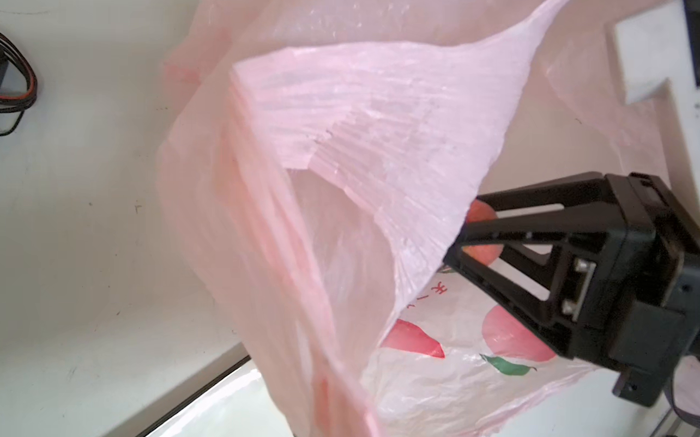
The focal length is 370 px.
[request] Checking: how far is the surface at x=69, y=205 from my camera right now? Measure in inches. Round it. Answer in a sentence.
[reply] Looking through the camera, the surface at x=69, y=205 is about 10 inches away.
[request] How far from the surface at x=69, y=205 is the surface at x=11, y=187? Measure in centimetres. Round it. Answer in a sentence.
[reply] The direct distance between the surface at x=11, y=187 and the surface at x=69, y=205 works out to 3 centimetres.
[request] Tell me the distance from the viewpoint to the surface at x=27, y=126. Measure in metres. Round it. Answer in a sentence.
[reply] The z-distance from the camera to the surface at x=27, y=126 is 0.26 metres.
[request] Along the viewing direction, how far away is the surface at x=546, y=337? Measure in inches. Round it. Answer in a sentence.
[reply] The distance between the lens and the surface at x=546, y=337 is 7 inches.
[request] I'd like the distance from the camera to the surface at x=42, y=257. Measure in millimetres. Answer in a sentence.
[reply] In this image, the depth of the surface at x=42, y=257 is roughly 237 millimetres.
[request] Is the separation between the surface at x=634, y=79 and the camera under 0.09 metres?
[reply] No.
